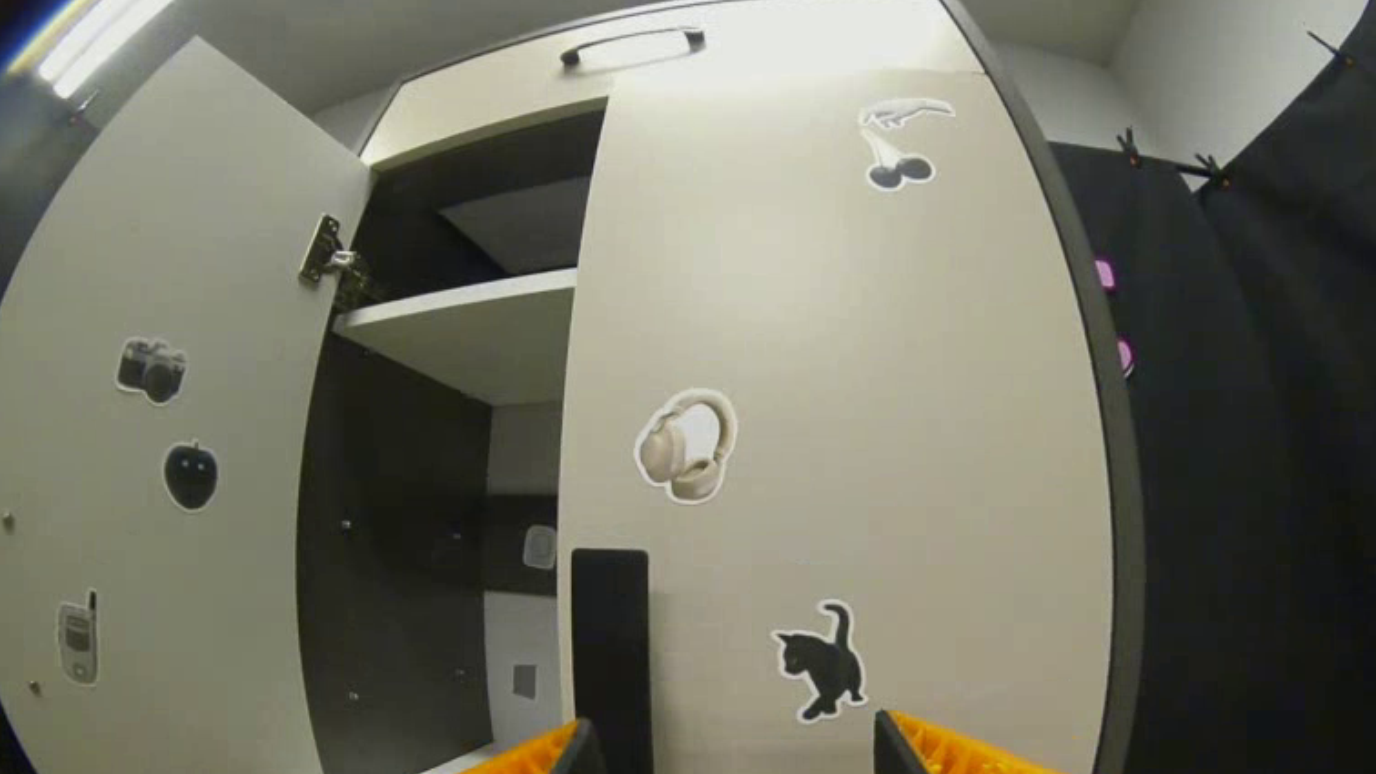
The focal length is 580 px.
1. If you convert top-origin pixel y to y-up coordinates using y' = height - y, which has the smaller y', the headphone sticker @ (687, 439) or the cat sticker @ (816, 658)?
the cat sticker
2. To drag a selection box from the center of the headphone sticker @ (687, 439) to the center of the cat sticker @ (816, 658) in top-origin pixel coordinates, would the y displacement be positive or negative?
positive
